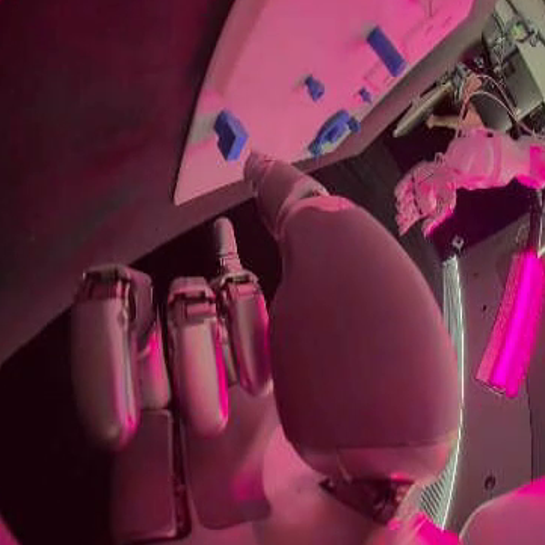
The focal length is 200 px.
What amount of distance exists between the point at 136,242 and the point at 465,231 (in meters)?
2.99

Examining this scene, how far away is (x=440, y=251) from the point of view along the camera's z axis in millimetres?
2000

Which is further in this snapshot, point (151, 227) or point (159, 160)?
point (151, 227)

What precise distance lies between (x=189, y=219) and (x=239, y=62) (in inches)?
7.69

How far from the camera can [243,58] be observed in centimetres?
8.8

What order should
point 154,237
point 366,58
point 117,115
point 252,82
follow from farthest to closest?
point 154,237 → point 366,58 → point 252,82 → point 117,115

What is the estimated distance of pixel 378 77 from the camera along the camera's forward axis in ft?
0.67

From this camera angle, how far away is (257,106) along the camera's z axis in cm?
14.4

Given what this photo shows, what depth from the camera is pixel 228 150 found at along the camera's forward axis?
0.432 ft

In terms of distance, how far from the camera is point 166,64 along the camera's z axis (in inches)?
3.03

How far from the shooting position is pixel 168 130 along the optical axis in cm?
11.7

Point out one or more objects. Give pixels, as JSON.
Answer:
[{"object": "board", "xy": [335, 2]}]

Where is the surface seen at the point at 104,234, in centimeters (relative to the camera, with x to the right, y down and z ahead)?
(-15.3, -2.5, 14.8)

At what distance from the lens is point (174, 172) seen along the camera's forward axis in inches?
6.24

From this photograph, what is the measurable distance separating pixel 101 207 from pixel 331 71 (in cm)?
21.5

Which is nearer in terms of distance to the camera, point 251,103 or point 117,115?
point 117,115

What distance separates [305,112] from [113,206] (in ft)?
0.69

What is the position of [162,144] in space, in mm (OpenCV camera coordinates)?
(-81, -73, 123)
